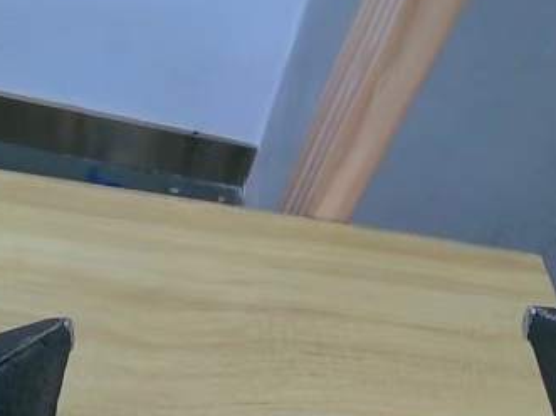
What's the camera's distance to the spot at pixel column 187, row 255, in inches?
9.5 in.
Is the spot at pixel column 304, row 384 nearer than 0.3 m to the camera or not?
Yes.
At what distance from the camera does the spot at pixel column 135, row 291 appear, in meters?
0.223 m.
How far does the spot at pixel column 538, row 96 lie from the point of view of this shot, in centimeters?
61.3 cm.
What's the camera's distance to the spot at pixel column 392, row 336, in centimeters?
24.3 cm.
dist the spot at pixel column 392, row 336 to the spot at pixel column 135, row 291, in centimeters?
9.6 cm.
